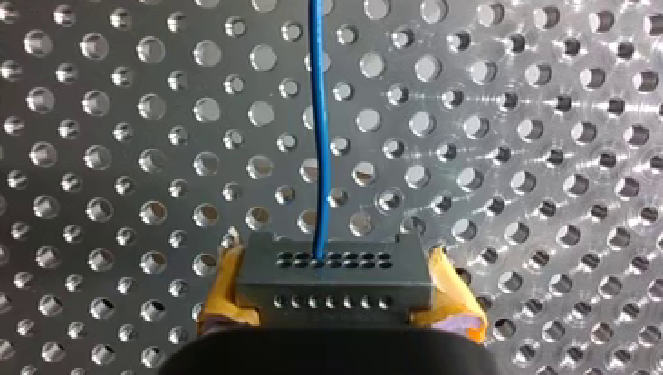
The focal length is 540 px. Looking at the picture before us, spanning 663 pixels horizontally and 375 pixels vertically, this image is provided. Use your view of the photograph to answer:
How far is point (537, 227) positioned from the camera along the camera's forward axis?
213 millimetres

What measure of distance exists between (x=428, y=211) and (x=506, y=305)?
51 mm

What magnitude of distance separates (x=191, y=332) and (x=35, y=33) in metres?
0.125

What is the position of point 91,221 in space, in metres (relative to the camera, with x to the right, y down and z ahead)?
(-0.092, 0.013, 0.208)

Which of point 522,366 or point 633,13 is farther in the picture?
point 522,366

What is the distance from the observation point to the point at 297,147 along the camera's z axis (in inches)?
8.05

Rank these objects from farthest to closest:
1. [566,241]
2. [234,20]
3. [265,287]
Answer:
[566,241], [234,20], [265,287]

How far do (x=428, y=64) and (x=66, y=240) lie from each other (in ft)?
0.500

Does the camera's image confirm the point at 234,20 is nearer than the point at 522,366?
Yes

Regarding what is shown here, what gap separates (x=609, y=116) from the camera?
0.674 feet

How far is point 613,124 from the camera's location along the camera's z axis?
20.6 centimetres

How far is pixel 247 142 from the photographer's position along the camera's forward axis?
0.668 feet

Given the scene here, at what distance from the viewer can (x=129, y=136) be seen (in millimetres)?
202

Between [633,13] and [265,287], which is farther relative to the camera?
[633,13]

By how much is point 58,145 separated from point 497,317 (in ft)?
0.597

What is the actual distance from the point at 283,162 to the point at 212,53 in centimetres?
4.7

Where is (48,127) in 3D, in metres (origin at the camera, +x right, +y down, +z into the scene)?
(-0.104, -0.022, 0.201)

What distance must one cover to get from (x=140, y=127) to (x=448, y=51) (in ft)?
0.381

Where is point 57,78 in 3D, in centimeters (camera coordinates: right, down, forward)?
(-9.9, -3.9, 19.7)

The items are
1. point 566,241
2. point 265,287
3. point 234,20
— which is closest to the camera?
point 265,287

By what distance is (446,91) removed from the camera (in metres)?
0.202

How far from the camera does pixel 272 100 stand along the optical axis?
20.1 cm

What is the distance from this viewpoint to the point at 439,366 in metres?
0.075
